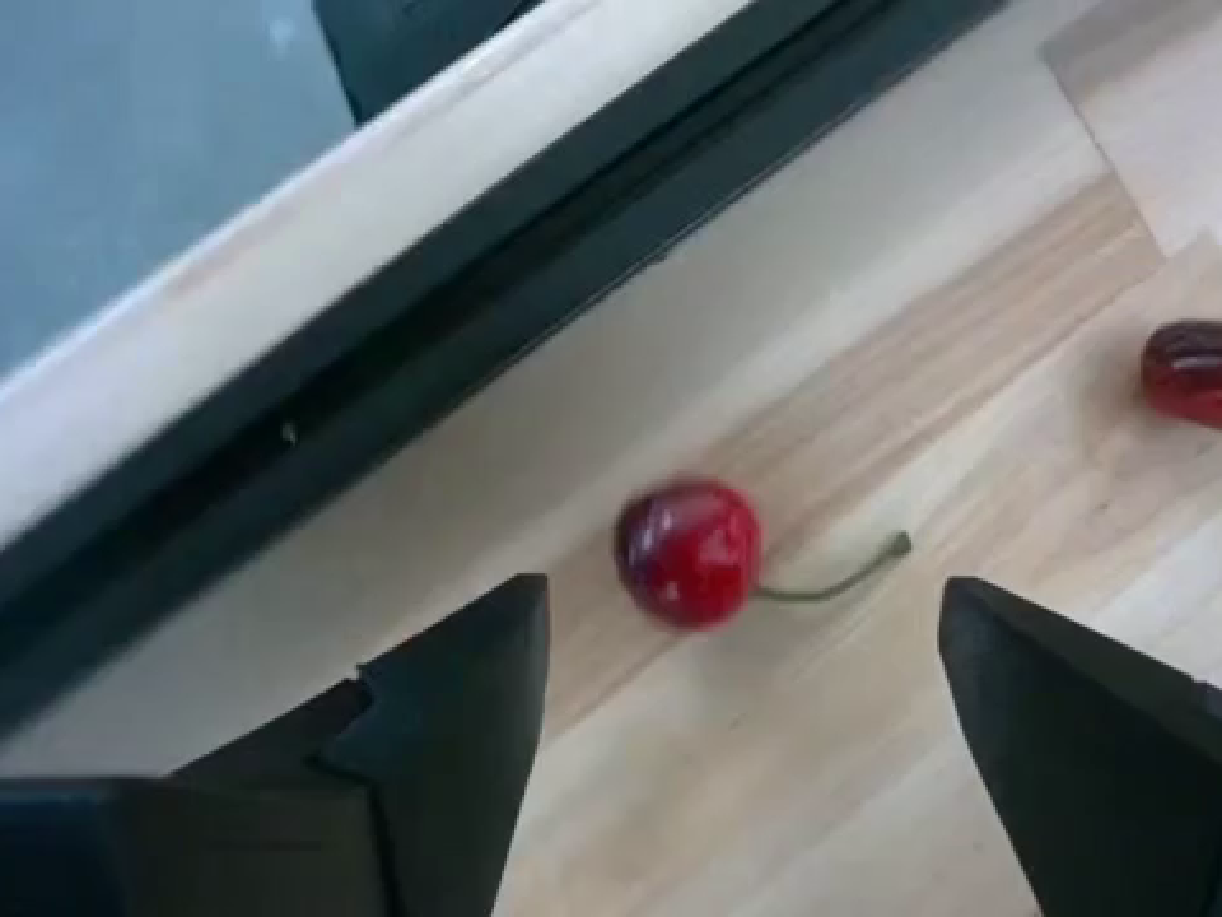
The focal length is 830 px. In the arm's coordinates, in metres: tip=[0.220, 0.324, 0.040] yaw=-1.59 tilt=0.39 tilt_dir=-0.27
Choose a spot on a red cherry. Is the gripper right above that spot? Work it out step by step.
Red cherry: at (688, 554)
Where the gripper would land: (728, 594)
Offset right in the picture ≈ -0.006 m
Offset up in the picture ≈ 0.007 m
Picture right, in the arm's axes = (cos(yaw), sin(yaw)) = (cos(-1.59), sin(-1.59)) = (-0.019, -1.000)
Picture up, in the arm's axes = (-sin(yaw), cos(yaw)) = (1.000, -0.019)
Move = offset right × picture right + offset up × picture up = -0.006 × (-0.019, -1.000) + 0.007 × (1.000, -0.019) = (0.007, 0.006) m
New position = tip + move = (0.220, 0.324) + (0.007, 0.006) = (0.227, 0.330) m
Distance to move = √(0.007² + 0.006²) = 0.009 m
Lined up (within 0.02 m)? 0.009 < 0.02, so yes
